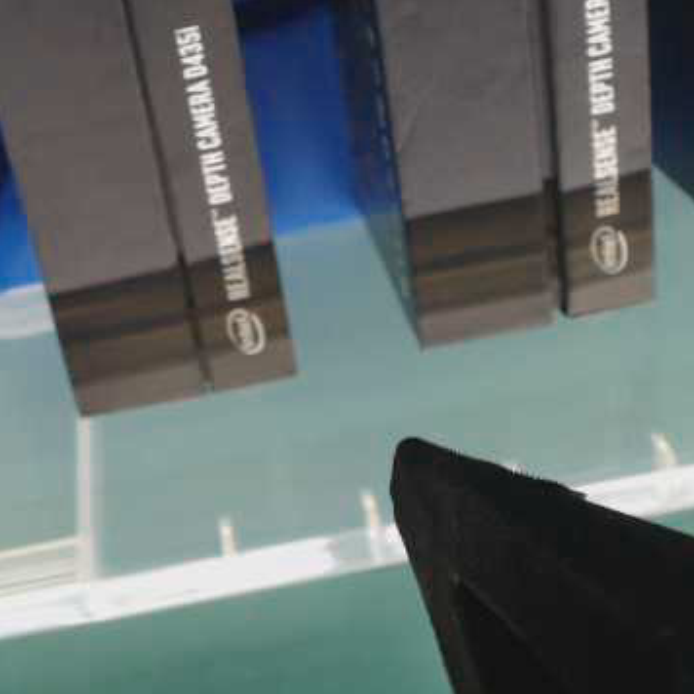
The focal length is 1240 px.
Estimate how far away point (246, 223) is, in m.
0.266
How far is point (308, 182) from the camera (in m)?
0.350
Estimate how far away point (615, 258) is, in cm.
26.7
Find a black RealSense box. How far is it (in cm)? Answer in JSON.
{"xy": [180, 8], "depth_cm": 24.4}
